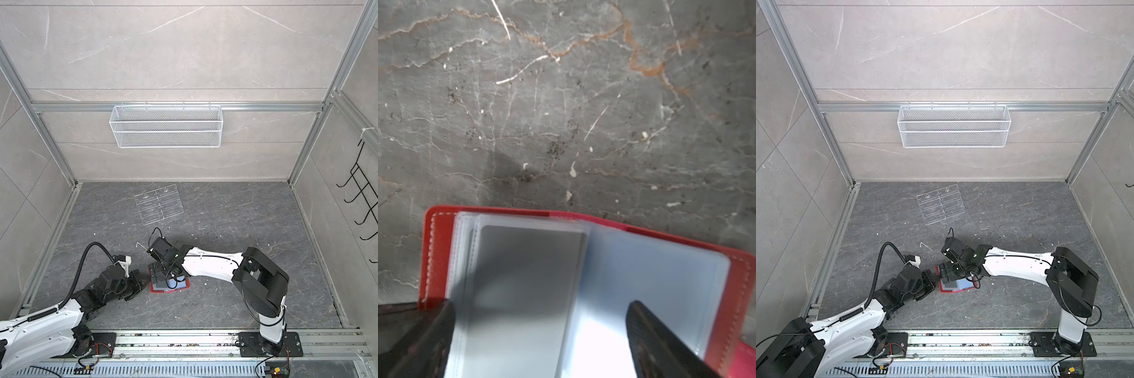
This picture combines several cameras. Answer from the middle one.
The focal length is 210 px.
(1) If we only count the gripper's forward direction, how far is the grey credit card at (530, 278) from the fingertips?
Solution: It's 0.5 in.
